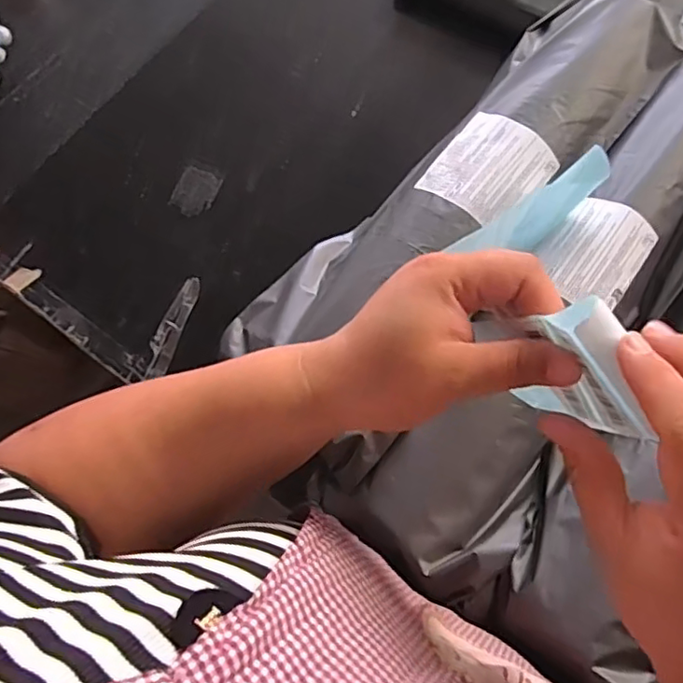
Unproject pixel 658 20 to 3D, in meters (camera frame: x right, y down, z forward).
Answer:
(0.297, -0.301, 0.540)

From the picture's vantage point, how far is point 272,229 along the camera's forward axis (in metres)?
0.596

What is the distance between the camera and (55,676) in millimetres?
200

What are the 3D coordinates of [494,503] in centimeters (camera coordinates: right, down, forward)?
(11.1, 11.6, 44.0)

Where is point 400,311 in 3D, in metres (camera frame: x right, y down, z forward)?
(0.027, -0.014, 0.273)

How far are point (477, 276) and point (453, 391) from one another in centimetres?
5.3

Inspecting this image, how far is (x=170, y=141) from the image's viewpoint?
624mm

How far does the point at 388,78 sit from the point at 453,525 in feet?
1.549

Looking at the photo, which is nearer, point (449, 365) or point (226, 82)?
point (449, 365)

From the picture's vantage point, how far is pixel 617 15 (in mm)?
537

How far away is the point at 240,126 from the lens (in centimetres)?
63.0

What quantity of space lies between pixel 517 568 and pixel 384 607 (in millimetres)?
172

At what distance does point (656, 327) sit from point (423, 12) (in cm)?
55.6

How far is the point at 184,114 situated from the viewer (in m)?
0.633

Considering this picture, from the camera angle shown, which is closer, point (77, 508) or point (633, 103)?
point (77, 508)

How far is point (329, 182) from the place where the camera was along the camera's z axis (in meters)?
0.611

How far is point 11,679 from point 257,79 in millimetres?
592

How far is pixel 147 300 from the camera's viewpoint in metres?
0.584

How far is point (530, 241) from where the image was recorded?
19.00 inches

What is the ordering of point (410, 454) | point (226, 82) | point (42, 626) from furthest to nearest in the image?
point (226, 82) > point (410, 454) > point (42, 626)

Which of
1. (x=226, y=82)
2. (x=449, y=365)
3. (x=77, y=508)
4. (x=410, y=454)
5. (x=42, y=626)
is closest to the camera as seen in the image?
(x=42, y=626)

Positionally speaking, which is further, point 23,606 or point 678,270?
point 678,270

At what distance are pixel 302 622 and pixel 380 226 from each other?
1.100 feet
